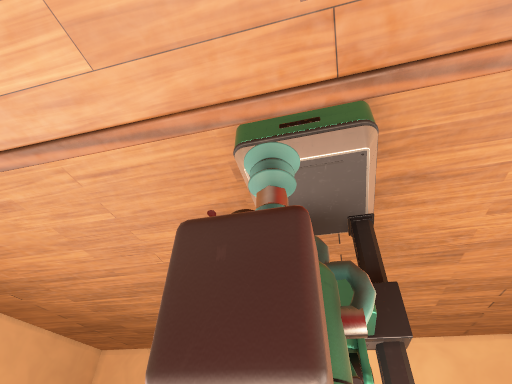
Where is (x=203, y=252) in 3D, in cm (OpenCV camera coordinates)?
(-1.1, 1.3, 6.5)

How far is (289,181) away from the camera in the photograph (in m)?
0.12

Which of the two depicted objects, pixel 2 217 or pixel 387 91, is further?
pixel 2 217

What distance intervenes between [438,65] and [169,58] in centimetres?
48.7

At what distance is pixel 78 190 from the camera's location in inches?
59.95

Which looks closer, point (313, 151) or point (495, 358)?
point (313, 151)

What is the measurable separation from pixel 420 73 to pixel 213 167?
957mm

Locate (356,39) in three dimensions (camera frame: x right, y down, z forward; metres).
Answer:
(0.171, -0.260, 0.517)

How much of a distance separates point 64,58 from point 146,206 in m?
1.13

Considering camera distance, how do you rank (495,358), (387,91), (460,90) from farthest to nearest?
(495,358), (460,90), (387,91)

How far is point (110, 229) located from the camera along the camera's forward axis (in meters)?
1.80

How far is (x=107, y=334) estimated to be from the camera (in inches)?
143.24

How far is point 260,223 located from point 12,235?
2.38 metres

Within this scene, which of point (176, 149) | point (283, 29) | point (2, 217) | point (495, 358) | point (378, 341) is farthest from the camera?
point (495, 358)

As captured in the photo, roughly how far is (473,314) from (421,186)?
85.15 inches

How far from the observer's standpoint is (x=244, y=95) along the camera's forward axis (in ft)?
1.99

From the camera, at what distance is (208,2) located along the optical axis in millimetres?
479

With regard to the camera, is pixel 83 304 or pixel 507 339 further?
pixel 507 339

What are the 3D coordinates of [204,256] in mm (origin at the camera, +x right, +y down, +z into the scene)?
(-11, 14, 64)

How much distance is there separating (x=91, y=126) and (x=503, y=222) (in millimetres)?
1997

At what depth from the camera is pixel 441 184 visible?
4.679 ft

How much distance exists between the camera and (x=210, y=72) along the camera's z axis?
1.869 ft

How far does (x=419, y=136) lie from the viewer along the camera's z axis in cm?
120.8
